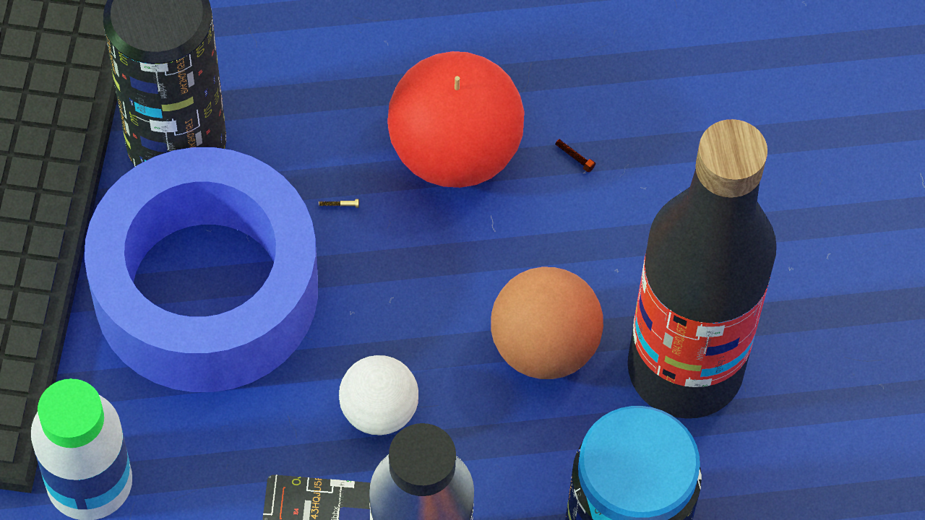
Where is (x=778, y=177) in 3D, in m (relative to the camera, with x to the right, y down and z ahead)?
(0.167, -0.044, 1.489)

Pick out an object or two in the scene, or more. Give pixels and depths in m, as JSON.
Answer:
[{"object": "bottle", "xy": [704, 279], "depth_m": 1.294}]

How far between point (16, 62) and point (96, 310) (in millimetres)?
155

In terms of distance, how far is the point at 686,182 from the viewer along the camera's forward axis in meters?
1.487

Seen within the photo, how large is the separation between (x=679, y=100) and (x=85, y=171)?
0.318 meters

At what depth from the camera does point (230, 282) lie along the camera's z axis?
57.33 inches

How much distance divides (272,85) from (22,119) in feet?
0.439

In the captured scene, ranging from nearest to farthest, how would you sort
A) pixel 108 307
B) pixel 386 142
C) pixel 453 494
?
pixel 453 494 < pixel 108 307 < pixel 386 142

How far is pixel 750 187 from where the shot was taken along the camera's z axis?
1239 mm

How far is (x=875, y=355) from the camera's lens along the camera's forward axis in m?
1.444

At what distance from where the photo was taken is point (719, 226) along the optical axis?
1.266 metres

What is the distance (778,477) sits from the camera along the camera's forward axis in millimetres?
1414

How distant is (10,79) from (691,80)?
1.191 ft

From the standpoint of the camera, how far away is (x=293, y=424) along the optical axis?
142.2 cm

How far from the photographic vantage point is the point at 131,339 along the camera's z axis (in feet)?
4.574

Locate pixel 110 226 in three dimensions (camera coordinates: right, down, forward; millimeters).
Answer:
(-177, -17, 1415)

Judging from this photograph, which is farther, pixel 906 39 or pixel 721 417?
pixel 906 39

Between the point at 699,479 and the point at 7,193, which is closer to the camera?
the point at 699,479
